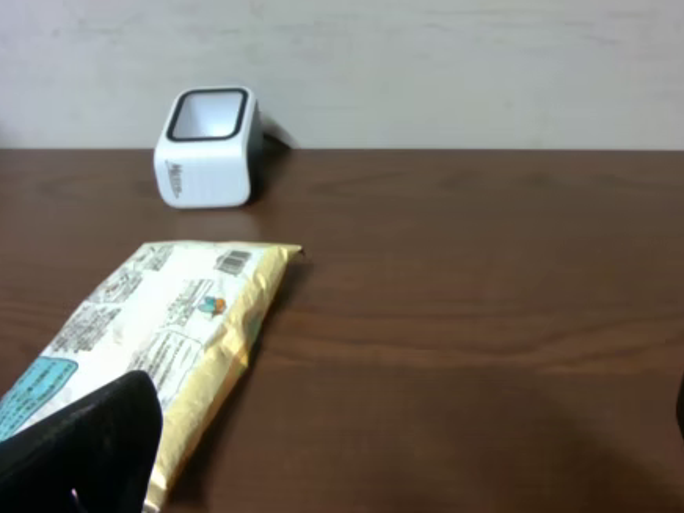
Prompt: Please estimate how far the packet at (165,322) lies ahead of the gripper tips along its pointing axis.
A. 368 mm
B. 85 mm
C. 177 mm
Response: C

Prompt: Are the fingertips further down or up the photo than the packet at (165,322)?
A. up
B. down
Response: B

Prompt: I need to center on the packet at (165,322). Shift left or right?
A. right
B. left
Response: B

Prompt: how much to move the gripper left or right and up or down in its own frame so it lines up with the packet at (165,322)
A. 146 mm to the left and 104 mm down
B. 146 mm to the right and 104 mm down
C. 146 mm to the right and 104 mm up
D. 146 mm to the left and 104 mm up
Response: A

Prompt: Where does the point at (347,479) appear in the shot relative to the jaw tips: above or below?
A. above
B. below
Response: B

